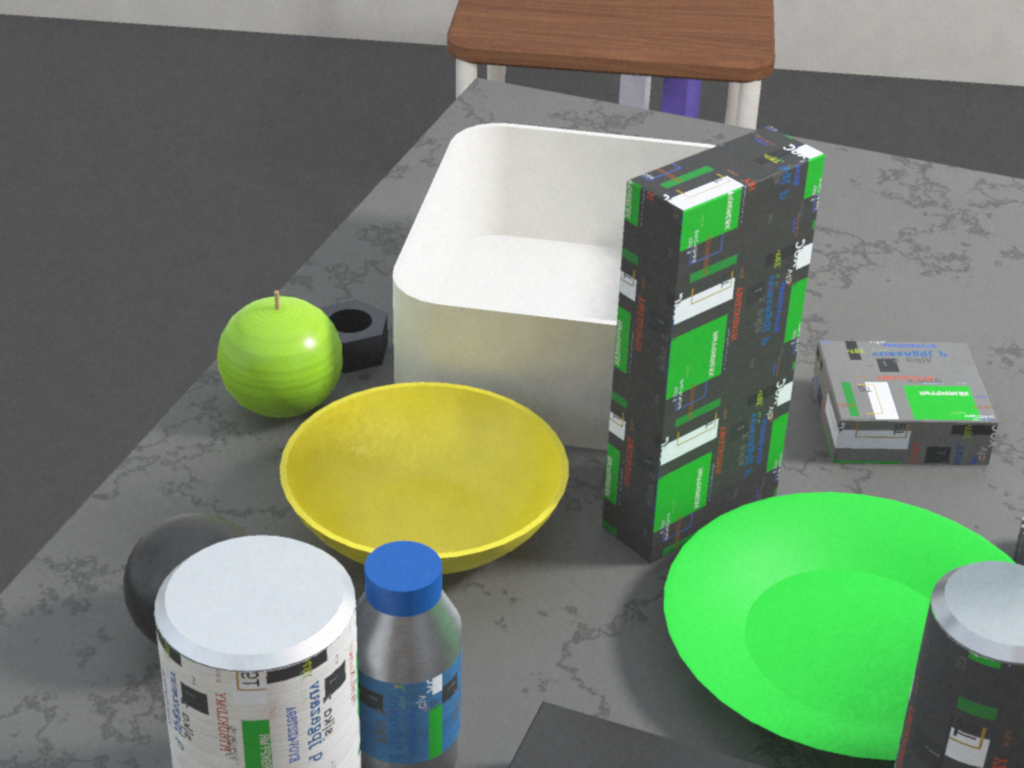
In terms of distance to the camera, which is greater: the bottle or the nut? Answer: the nut
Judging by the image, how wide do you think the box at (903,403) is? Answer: approximately 3.5 inches
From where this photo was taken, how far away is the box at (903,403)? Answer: approximately 35.8 inches
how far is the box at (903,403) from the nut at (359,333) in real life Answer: approximately 11.5 inches
